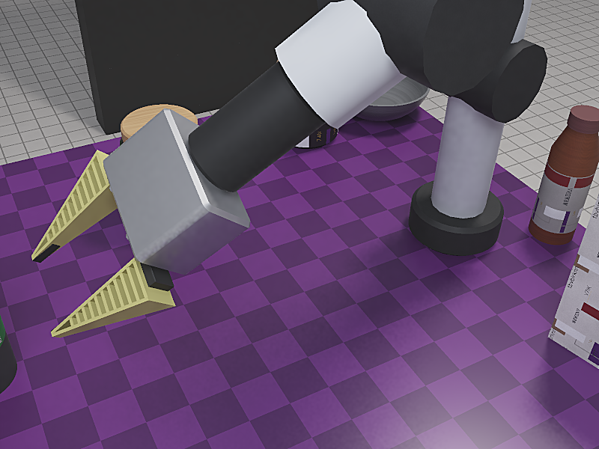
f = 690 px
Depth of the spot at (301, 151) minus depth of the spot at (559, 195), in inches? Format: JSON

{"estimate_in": 6.4}

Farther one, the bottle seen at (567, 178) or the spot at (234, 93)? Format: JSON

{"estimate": "spot at (234, 93)"}

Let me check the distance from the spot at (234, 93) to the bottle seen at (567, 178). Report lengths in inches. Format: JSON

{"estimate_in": 62.1}

